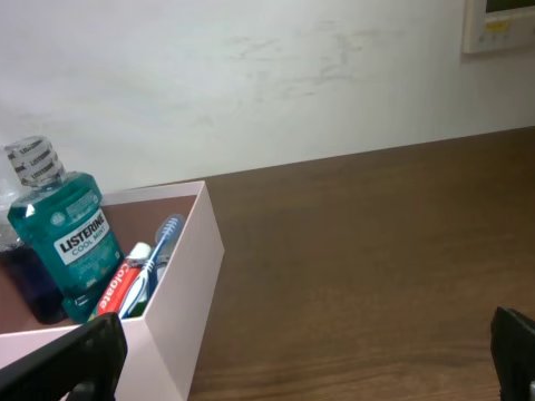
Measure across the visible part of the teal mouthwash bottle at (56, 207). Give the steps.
True size ≈ 14.9 cm
Edges: (16, 143), (106, 287)
Apparent size = √((106 − 16)² + (287 − 143)²) = 170 px
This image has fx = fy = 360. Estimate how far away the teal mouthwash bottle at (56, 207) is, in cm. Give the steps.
Distance = focal length × true size / apparent size = 360 × 14.9 / 170 = 31.6 cm
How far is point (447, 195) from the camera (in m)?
0.478
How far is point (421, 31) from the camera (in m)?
0.552
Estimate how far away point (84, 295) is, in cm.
33.3
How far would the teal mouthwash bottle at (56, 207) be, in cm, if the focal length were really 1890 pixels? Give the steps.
Distance = focal length × true size / apparent size = 1890 × 14.9 / 170 = 165.7 cm
